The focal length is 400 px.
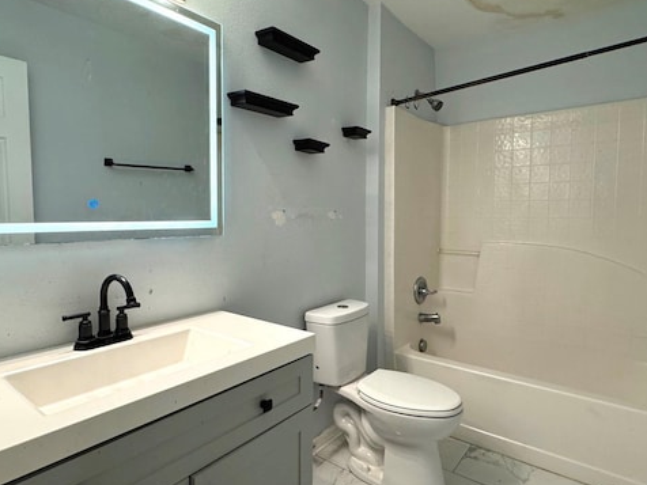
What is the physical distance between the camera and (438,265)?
2.90 metres

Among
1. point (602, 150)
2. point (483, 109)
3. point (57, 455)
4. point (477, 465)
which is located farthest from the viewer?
point (483, 109)

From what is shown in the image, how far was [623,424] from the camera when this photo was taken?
175cm

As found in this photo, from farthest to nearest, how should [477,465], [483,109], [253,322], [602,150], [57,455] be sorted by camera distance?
1. [483,109]
2. [602,150]
3. [477,465]
4. [253,322]
5. [57,455]

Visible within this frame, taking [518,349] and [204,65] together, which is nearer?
[204,65]

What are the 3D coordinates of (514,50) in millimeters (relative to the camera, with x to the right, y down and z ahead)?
(1259, -1267, 2669)

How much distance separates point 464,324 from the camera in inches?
109

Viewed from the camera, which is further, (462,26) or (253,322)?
(462,26)

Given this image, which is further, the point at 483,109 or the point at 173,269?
the point at 483,109

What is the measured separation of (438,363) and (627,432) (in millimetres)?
840

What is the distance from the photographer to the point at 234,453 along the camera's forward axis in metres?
1.02

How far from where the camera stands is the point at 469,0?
224 centimetres

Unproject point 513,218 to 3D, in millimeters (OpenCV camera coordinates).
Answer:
(1239, -161, 2652)

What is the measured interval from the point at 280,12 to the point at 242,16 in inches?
9.2

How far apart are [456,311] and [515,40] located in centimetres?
185

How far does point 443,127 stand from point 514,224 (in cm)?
85

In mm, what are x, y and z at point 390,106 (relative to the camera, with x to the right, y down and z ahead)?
(388, -788, 2334)

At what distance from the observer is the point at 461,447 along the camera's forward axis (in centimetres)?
210

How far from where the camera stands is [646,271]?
2257mm

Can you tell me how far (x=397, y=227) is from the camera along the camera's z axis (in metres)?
2.35

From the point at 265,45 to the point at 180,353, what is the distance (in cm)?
123

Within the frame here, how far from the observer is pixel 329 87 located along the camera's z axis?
2.01 metres

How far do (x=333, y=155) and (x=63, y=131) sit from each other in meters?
1.22
